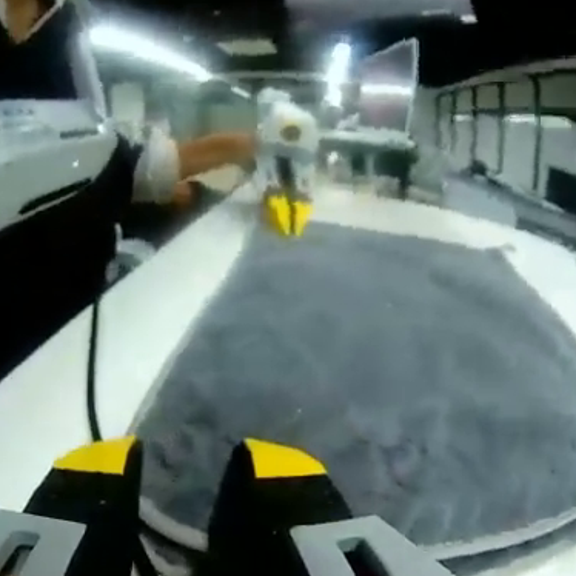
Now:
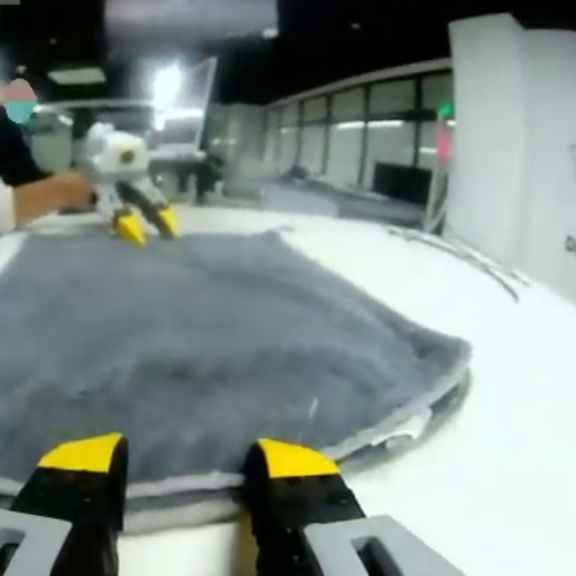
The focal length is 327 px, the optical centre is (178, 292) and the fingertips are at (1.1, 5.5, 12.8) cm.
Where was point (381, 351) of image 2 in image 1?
out of view
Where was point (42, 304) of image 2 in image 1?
[302, 315]
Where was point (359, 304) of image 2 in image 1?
out of view
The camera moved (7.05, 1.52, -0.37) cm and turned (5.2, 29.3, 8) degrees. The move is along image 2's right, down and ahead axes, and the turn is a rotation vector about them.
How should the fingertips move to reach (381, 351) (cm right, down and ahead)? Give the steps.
Match in image 1: out of view, so can't triangulate
Estimated depth ≈ 17.0 cm
Right of the camera ≈ 12.4 cm
Down from the camera ≈ 3.7 cm
Offset = (right, down, depth) - fingertips = (12.4, 3.7, 17.0) - (1.1, 5.5, 12.8) = (11.3, -1.8, 4.2) cm
Would the fingertips close on that exact spot? no
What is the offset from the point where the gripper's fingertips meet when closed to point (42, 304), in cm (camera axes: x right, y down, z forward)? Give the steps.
Match in image 1: (302, 315)
Lens distortion: too large to triangulate
Estimated depth ≈ 22.8 cm
Right of the camera ≈ -10.1 cm
Down from the camera ≈ 0.9 cm
Offset = (right, down, depth) - fingertips = (-10.1, 0.9, 22.8) - (1.1, 5.5, 12.8) = (-11.2, -4.6, 10.0) cm
Would the fingertips close on that exact spot? no
